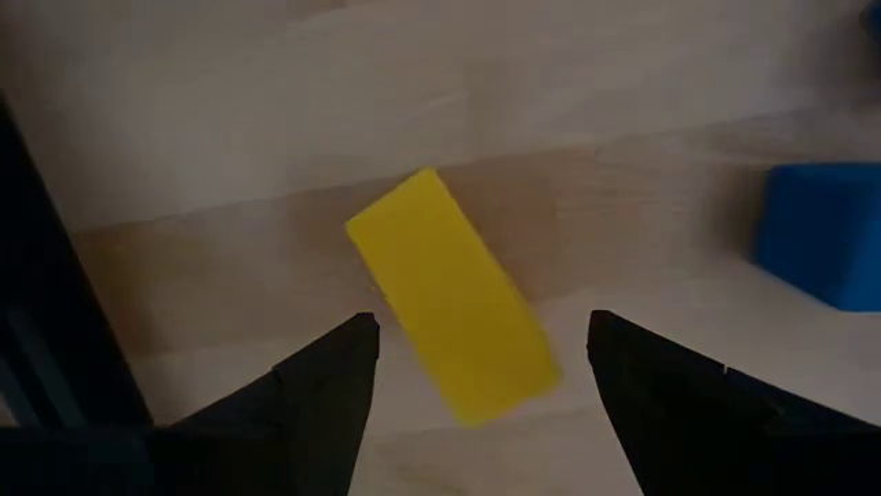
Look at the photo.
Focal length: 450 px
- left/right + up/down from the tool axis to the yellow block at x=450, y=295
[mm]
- Left: 8 mm; up: 5 mm.
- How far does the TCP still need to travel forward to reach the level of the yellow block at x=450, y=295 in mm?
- Approximately 10 mm.
